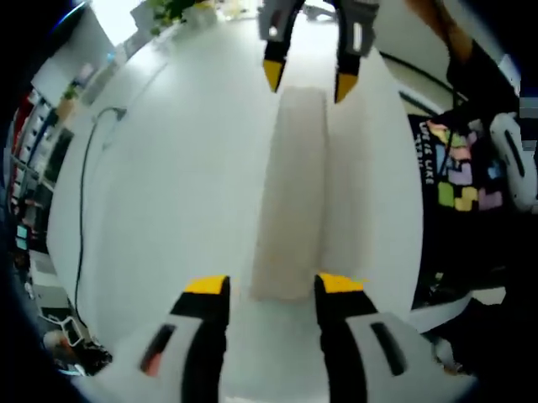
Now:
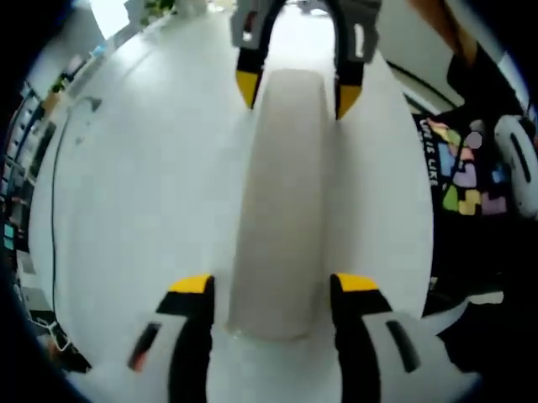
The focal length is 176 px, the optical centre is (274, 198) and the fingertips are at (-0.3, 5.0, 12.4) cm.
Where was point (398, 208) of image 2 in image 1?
[392, 206]
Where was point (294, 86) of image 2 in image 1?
[304, 102]
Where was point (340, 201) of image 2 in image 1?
[343, 199]
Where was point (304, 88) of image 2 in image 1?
[311, 100]
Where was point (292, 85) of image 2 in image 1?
[302, 101]
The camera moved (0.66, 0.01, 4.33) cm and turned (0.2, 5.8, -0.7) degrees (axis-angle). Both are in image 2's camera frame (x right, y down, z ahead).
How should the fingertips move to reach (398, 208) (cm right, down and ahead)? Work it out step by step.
In image 1: (392, 206)
Lens distortion: too large to triangulate
Depth ≈ 13.3 cm
Right of the camera ≈ 11.5 cm
Down from the camera ≈ 1.0 cm
From the fingertips = (right, down, depth) - fingertips = (11.5, 1.0, 13.3) - (-0.3, 5.0, 12.4) = (11.8, -4.0, 0.9) cm
Between the fingers? no
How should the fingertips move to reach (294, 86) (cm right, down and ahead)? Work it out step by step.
In image 1: (304, 102)
Lens distortion: too large to triangulate
Depth ≈ 13.1 cm
Right of the camera ≈ 1.8 cm
Down from the camera ≈ -9.7 cm
From the fingertips = (right, down, depth) - fingertips = (1.8, -9.7, 13.1) - (-0.3, 5.0, 12.4) = (2.1, -14.7, 0.7) cm
Between the fingers? no
